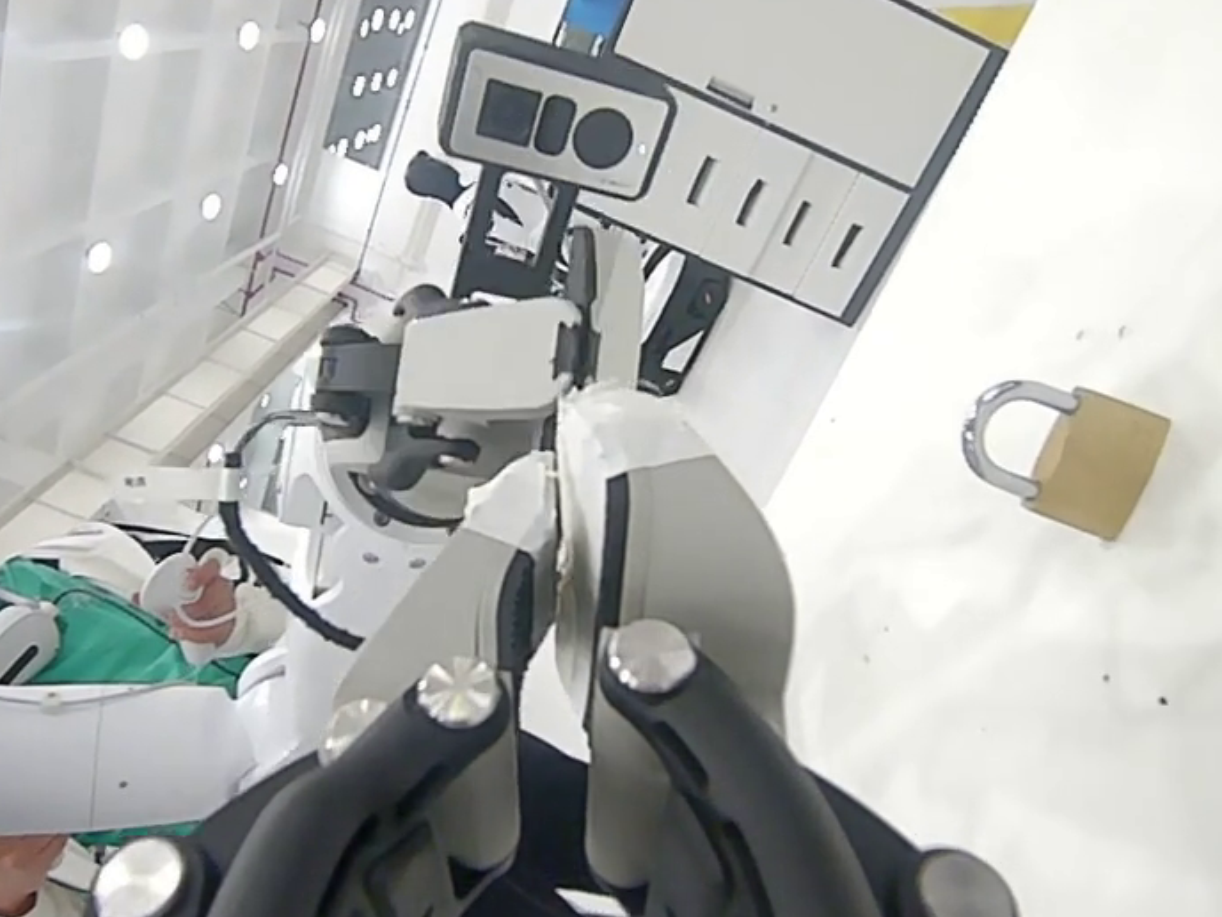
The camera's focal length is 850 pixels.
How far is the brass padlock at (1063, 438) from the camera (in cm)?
27.9
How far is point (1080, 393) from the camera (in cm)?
28.1
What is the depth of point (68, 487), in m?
5.689
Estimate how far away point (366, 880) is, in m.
0.074
